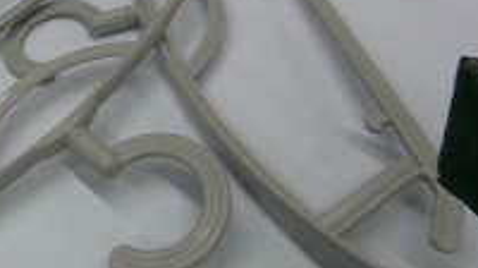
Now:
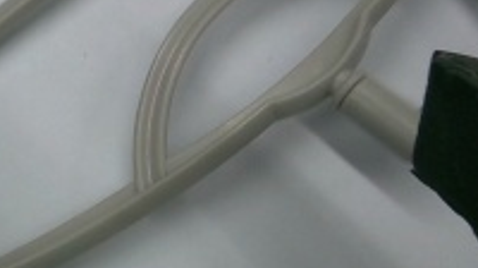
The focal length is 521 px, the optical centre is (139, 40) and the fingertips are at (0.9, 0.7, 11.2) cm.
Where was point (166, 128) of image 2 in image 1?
out of view
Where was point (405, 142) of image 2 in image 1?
[102, 168]
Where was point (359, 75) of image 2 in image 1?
[84, 129]
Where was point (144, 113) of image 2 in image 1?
out of view
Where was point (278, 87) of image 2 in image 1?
[41, 139]
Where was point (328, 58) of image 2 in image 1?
[71, 120]
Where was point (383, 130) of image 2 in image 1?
[94, 163]
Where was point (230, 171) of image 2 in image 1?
[14, 196]
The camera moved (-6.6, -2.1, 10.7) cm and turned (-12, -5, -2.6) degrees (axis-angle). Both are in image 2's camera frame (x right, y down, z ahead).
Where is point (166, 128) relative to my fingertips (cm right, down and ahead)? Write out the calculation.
Same point in image 1: out of view, so can't triangulate
Depth ~ 15.5 cm
Right of the camera = (x - centre x) * depth / focal length = (166 - 139) * 15.5 / 521 = 0.8 cm
Down from the camera = (y - centre y) * depth / focal length = (128 - 40) * 15.5 / 521 = 2.6 cm
From the fingertips = (right, down, depth) - fingertips = (0.8, 2.6, 15.5) - (0.9, 0.7, 11.2) = (-0.1, 1.9, 4.3) cm
Between the fingers? no
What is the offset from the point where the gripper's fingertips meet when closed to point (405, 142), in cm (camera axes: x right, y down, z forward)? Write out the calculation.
Same point in image 1: (102, 168)
Lens distortion: small
Without the rotation = (102, 168) rotated by (12, 5, 2.6) degrees = (145, 55)
Parallax in x = 145 - 405 = -260 px
Pixels from centre = 145 - 139 = 6 px
Depth = (focal length * move right - pixels from centre * move ahead) / parallax = (521 * (-6.6) - 6 * 10.7) / (-260) = (-3438.6 - 64.2) / (-260) = -3502.8 / (-260) = 13.5 cm
Right of the camera = (x - centre x) * depth / focal length = (405 - 139) * 13.5 / 521 = 6.9 cm
Down from the camera = (y - centre y) * depth / focal length = (142 - 40) * 13.5 / 521 = 2.6 cm
From the fingertips = (right, down, depth) - fingertips = (6.9, 2.6, 13.5) - (0.9, 0.7, 11.2) = (6.0, 1.9, 2.3) cm
Between the fingers? no
